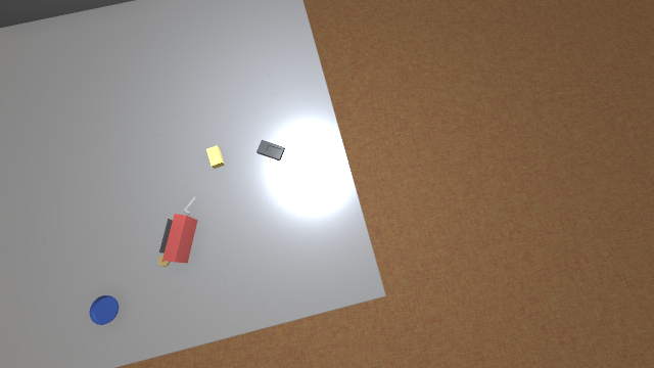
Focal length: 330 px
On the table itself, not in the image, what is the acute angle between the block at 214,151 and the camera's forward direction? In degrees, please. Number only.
19

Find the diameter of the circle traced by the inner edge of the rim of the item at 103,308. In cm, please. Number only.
7.6

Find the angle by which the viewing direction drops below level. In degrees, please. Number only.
75

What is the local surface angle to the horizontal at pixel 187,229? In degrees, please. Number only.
88

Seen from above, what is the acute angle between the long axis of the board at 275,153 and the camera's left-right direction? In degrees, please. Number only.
20

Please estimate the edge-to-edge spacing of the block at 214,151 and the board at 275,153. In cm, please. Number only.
11.0

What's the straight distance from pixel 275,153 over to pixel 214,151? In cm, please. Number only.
19.2

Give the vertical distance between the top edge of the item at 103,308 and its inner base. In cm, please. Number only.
1.2

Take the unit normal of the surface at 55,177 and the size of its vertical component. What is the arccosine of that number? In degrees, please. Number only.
0

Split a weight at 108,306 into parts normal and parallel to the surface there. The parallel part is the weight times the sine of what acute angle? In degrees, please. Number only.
1

